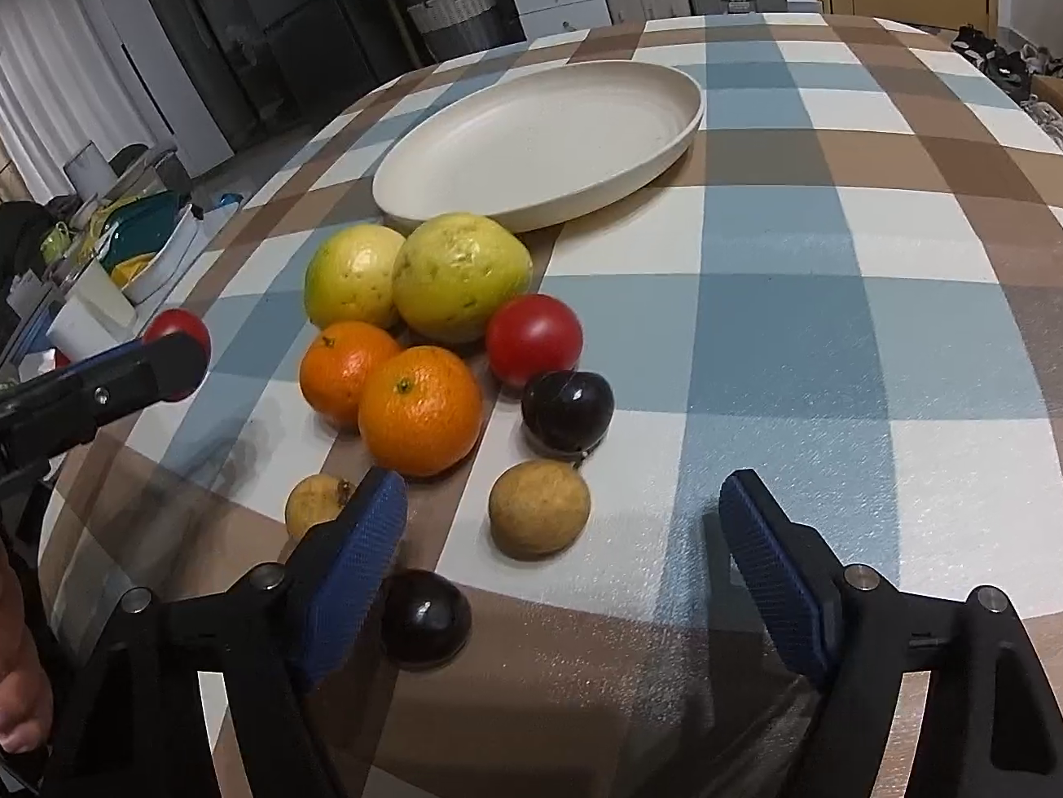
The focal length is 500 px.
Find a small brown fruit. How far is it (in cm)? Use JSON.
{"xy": [539, 504], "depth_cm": 12.2}
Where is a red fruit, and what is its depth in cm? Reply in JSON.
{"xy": [535, 334], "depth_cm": 15.6}
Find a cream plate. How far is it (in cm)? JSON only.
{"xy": [535, 151], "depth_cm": 29.1}
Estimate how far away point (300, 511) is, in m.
0.13
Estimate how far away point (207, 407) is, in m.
0.22
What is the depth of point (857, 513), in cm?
11.6
